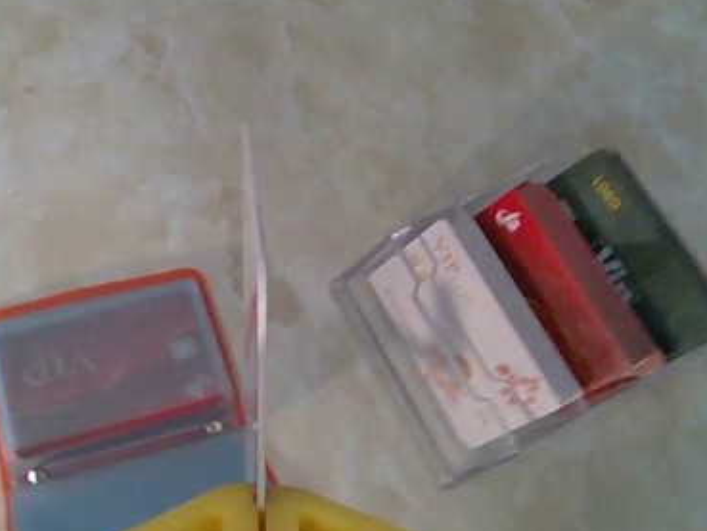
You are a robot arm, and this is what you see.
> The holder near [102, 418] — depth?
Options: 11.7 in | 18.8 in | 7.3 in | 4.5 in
11.7 in
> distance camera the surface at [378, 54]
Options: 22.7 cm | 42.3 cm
42.3 cm
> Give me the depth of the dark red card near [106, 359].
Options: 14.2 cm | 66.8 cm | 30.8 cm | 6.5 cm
30.8 cm
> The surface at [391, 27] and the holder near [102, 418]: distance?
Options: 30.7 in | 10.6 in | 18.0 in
10.6 in
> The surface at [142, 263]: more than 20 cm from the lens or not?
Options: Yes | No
Yes
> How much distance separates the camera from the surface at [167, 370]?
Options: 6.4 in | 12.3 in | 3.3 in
12.3 in
